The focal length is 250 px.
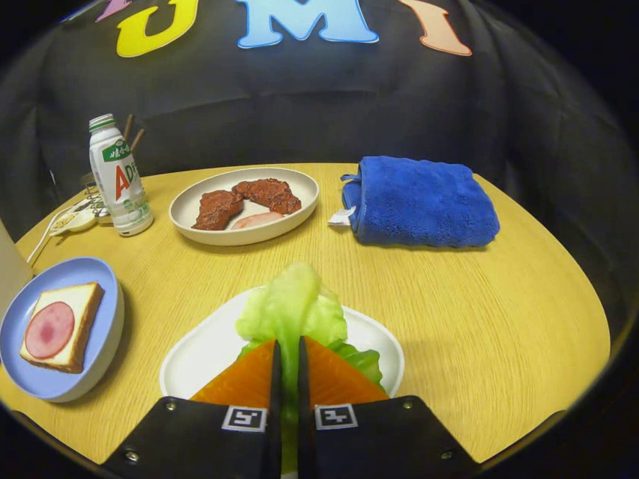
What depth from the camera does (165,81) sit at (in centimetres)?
42.9

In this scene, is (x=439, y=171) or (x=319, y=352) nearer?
(x=319, y=352)

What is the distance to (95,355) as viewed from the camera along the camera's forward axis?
97 mm

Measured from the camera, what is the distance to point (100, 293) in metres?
0.172

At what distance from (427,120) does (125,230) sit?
0.745 metres

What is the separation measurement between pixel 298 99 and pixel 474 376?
674 millimetres

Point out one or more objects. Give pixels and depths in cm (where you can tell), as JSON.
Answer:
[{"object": "white tray", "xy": [199, 351], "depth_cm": 14.8}, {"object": "leafy greens", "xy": [291, 305]}, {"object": "table", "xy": [475, 313], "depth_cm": 19.0}, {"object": "folded blue towel", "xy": [419, 200], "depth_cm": 26.3}, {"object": "blue plate", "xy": [100, 275], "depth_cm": 18.9}, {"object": "white bottle", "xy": [120, 178], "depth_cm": 24.6}]

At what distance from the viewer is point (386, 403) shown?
6.6 cm

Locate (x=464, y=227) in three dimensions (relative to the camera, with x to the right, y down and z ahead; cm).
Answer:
(17.6, -1.7, 25.9)

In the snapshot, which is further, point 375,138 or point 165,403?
point 375,138

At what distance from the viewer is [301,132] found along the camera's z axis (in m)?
0.581

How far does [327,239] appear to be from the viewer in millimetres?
292

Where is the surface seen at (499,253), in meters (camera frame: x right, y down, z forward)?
(0.247, 0.018, 0.268)

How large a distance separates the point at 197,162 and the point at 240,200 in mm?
389

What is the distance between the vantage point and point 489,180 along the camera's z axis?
2.181ft

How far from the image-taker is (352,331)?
6.75 inches

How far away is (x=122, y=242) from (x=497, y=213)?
62.7cm

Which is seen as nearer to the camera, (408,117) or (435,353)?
(435,353)
